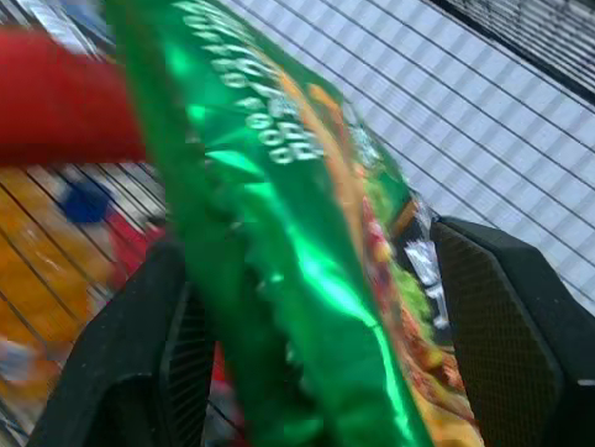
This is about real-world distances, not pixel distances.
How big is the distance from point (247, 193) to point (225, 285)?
1.3 cm

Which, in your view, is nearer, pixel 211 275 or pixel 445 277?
pixel 211 275

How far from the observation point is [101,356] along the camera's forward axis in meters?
0.06

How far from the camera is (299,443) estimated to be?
0.214ft

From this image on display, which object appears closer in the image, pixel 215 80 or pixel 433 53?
pixel 215 80

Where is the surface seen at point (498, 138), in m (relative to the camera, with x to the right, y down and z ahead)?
(0.253, -0.107, 0.617)

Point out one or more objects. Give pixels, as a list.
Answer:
- green bag [296, 278]

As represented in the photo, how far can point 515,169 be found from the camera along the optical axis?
24.22 inches

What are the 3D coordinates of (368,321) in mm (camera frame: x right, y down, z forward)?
(10, 13, 67)

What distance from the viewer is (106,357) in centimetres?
6.2

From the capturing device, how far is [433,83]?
0.64m

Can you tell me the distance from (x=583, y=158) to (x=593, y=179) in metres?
0.03

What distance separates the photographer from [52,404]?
0.198 feet

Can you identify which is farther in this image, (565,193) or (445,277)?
(565,193)

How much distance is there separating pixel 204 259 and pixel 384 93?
63.7cm

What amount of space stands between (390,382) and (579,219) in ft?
2.05

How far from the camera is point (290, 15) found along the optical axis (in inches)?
27.27

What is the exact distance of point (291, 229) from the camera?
0.219 feet
